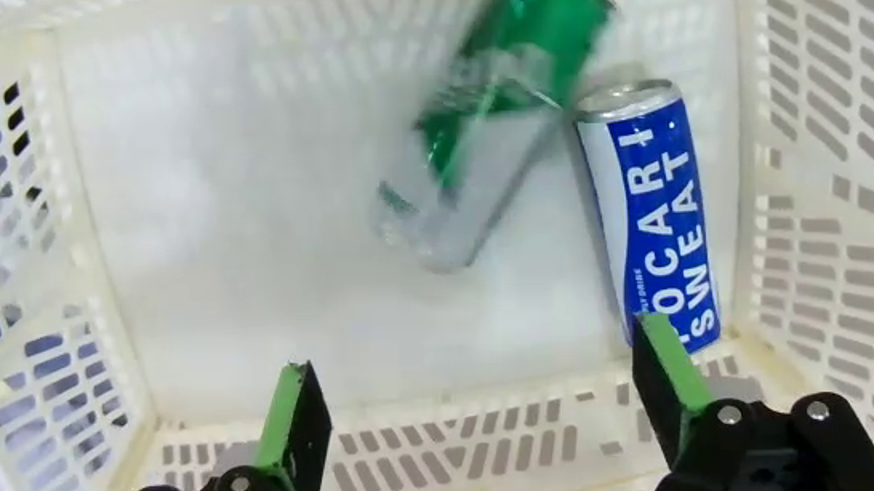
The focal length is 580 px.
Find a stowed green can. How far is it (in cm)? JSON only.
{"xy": [505, 90], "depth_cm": 23.3}
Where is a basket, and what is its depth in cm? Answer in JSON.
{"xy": [188, 69], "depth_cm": 24.9}
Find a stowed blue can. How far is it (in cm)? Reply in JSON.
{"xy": [633, 125], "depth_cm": 23.4}
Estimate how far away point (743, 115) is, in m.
0.276
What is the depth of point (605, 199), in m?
0.252
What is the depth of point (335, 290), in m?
0.289
